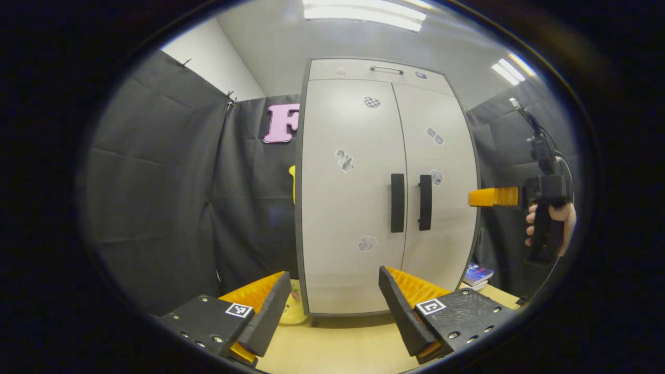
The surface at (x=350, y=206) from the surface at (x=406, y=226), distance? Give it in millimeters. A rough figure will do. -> ~148 mm.
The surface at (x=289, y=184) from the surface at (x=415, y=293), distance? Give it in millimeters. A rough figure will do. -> ~777 mm.
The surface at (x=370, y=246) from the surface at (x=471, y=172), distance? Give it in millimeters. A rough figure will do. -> ~382 mm.
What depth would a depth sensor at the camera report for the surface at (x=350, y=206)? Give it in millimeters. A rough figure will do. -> ~367 mm.
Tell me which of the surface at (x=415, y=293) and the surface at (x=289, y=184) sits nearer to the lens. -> The surface at (x=415, y=293).
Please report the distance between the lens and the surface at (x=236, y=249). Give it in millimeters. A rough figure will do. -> ~731 mm.
